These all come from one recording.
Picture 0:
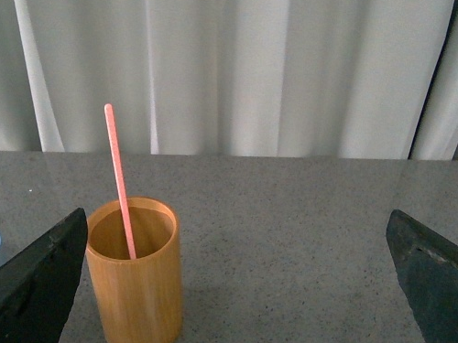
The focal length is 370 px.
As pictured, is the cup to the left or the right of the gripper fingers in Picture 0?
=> left
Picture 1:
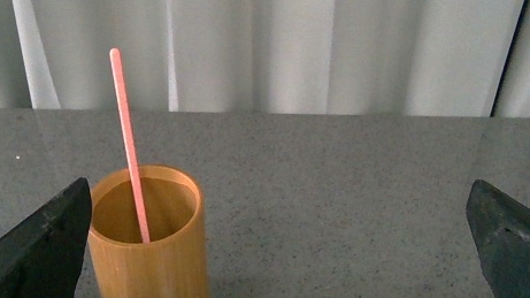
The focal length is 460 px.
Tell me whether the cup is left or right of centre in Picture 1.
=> left
